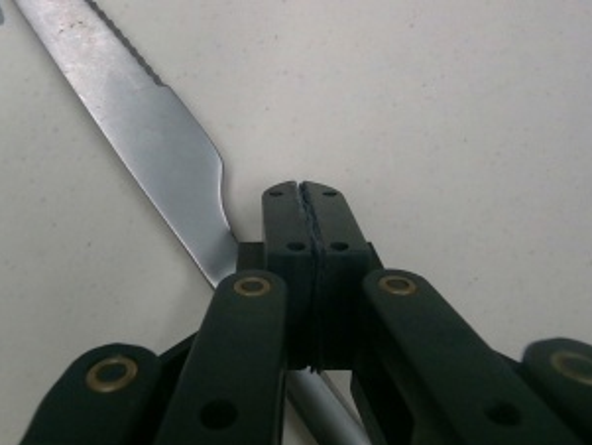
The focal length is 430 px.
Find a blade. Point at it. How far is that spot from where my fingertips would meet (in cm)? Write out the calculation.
Where the fingertips would meet: at (310, 260), depth ≈ 11.2 cm
Blade: at (140, 119), depth ≈ 10.9 cm
Forward = object depth - fingertip depth = 10.9 - 11.2 = -0.3 cm
Right of the fingertips ≈ -4.4 cm
Down from the fingertips ≈ -3.6 cm
Distance = sqrt(forward^2 + right^2 + down^2) = sqrt((-0.3)^2 + (-4.4)^2 + (-3.6)^2) = 5.7 cm
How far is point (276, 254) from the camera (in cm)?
8.0
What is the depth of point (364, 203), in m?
0.114
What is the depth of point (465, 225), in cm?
11.7
